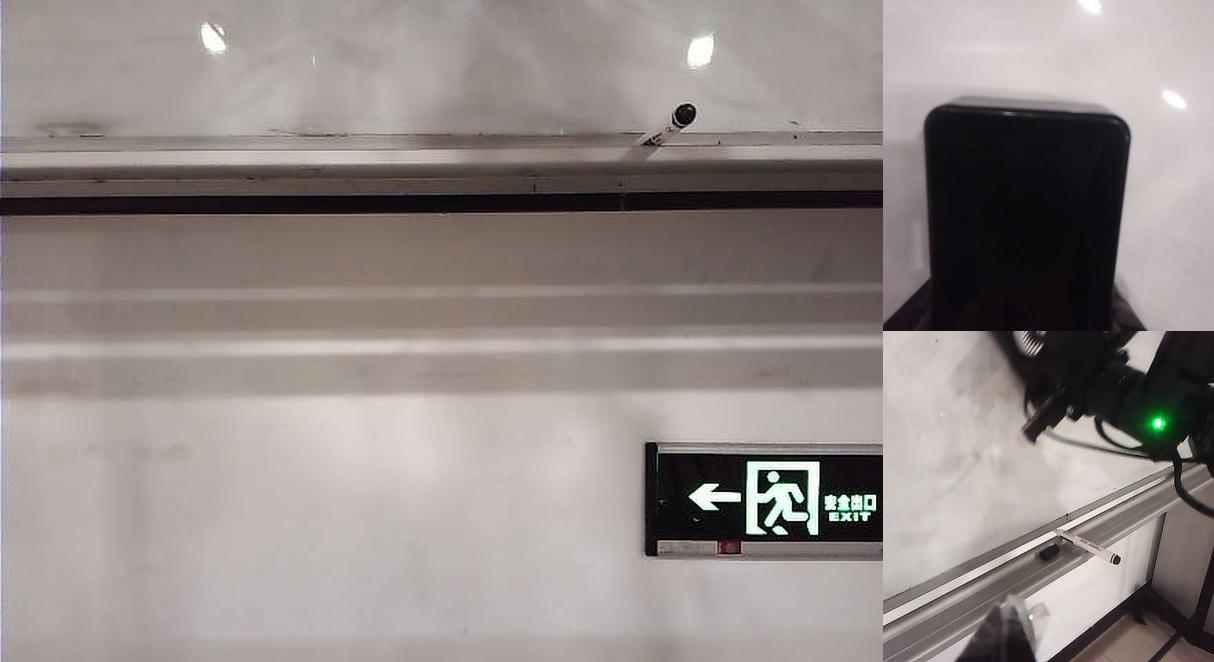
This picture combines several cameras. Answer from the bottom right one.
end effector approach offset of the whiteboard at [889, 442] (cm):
26.3
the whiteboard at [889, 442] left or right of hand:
left
